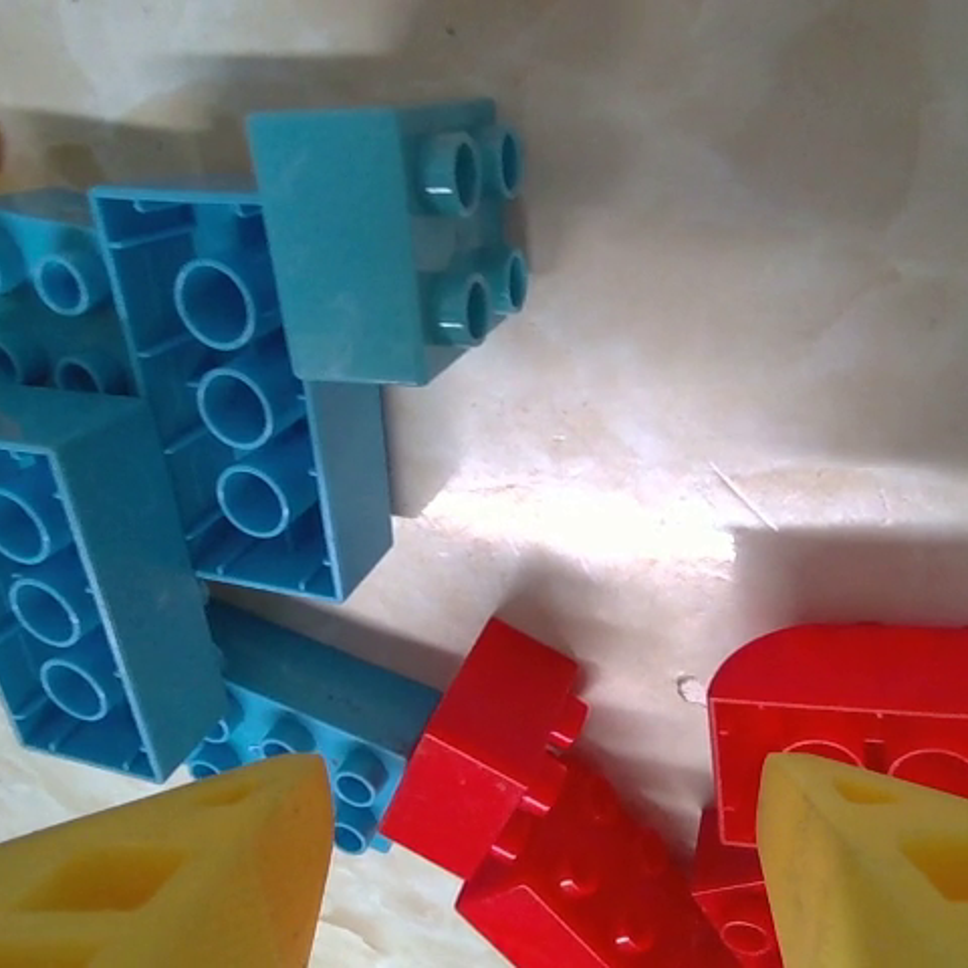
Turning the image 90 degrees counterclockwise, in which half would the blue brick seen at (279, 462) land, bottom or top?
Bottom.
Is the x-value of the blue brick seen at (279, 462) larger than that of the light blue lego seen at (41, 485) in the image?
Yes.
